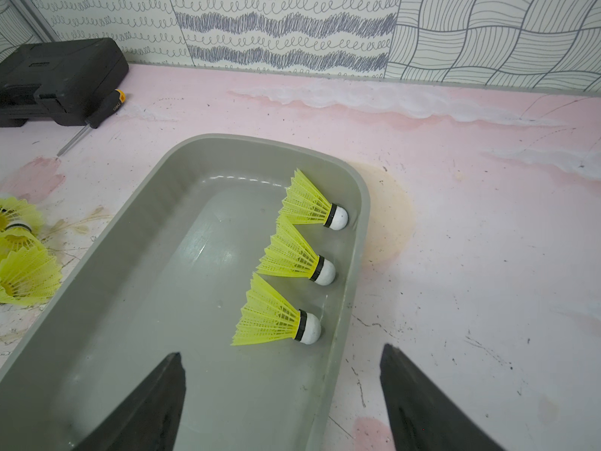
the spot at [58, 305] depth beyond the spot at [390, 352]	12 cm
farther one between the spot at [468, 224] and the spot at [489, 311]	the spot at [468, 224]
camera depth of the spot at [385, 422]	22 cm
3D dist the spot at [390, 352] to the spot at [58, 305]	29 cm
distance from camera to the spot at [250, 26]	46 cm
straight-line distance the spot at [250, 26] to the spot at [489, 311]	55 cm
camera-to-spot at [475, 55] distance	43 cm
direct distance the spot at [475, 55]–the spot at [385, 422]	51 cm
